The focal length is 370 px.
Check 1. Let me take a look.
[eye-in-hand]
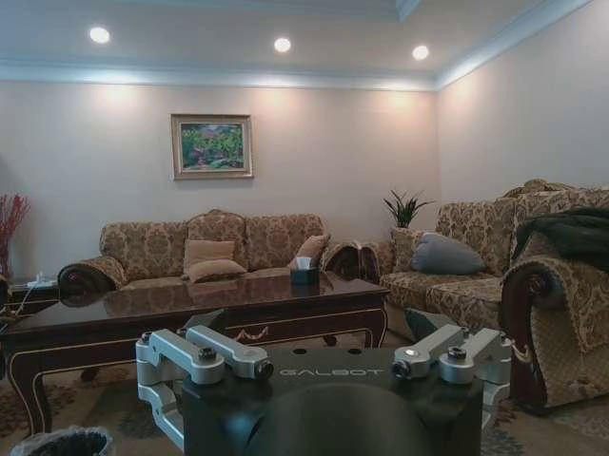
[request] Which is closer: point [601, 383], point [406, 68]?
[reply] Between point [601, 383] and point [406, 68], the one more in the foreground is point [601, 383].
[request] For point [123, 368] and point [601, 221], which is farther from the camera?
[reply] Comparing point [123, 368] with point [601, 221], the object at greater depth is point [123, 368].
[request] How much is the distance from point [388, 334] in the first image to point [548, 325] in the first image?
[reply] The straight-line distance between point [388, 334] in the first image and point [548, 325] in the first image is 1.31 m.
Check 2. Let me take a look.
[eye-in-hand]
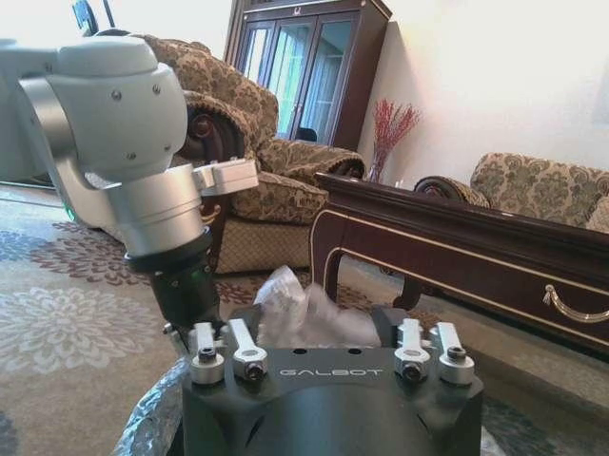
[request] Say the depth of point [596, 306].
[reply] The estimated depth of point [596, 306] from the camera is 0.70 m.
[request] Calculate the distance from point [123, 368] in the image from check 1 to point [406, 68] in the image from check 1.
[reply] Between point [123, 368] in the image from check 1 and point [406, 68] in the image from check 1, the distance is 4.00 m.
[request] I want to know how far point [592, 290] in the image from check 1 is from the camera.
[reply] Point [592, 290] in the image from check 1 has a depth from the camera of 1.39 m.
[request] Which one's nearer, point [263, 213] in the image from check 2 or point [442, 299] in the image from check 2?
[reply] Of point [442, 299] in the image from check 2 and point [263, 213] in the image from check 2, the one nearer the lens is point [263, 213] in the image from check 2.
